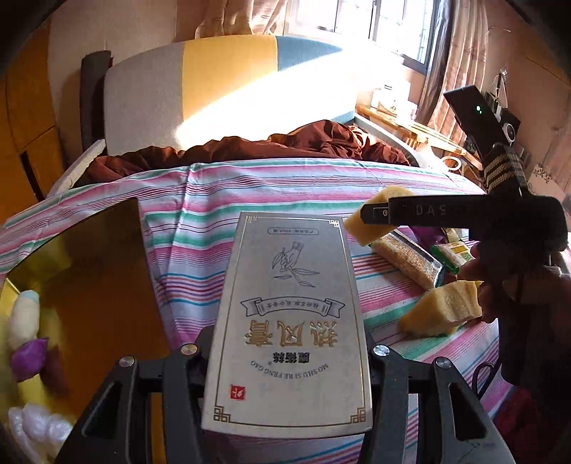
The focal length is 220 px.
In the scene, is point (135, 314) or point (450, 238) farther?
point (450, 238)

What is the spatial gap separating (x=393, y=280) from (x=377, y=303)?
0.140ft

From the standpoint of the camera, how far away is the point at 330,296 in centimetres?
9.0

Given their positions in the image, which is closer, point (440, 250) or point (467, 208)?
point (467, 208)

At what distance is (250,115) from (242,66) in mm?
223

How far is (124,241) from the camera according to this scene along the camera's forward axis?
0.736ft

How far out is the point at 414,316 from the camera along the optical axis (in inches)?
6.57

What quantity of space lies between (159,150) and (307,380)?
21.01 inches

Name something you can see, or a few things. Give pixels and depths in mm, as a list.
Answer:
- grey box (289, 318): 83 mm
- striped bedsheet (200, 200): 299 mm

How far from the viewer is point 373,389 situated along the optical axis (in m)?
0.061

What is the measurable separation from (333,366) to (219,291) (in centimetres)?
15.1

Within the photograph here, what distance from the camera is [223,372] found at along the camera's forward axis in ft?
0.213

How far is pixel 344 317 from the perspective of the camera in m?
0.084

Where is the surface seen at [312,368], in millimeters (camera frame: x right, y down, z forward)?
(10, 41, 68)

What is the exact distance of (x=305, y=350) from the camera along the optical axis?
0.242 feet

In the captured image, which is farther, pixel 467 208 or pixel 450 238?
pixel 450 238

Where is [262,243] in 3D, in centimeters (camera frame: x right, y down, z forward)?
(-1.0, -0.3, 10.4)

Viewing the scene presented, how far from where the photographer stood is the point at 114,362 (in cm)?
13.4
